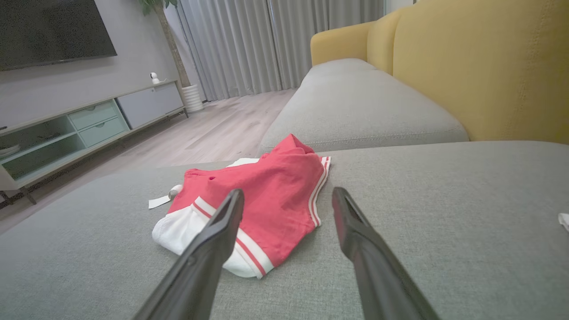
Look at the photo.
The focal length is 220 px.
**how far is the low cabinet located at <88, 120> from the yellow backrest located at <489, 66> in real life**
247.8 centimeters

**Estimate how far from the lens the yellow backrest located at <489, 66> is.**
46.3 centimeters

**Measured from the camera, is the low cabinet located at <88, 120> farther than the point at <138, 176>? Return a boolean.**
true

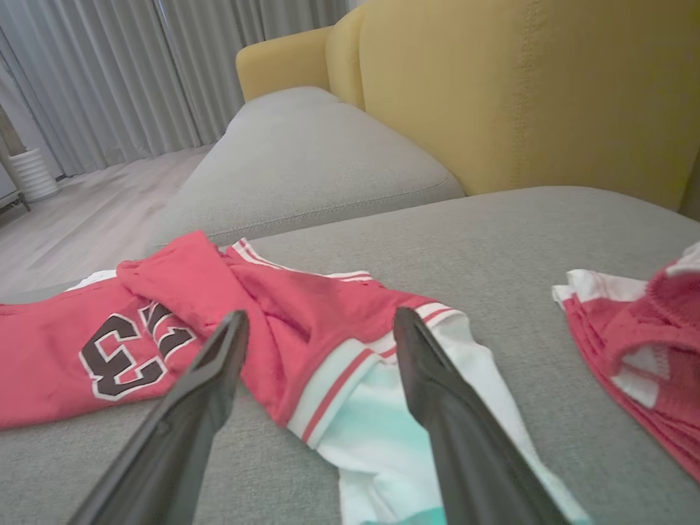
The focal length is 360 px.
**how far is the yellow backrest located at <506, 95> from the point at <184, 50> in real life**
343.7 centimeters

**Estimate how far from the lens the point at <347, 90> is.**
168.5 centimeters

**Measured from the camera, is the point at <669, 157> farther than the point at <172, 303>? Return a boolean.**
true

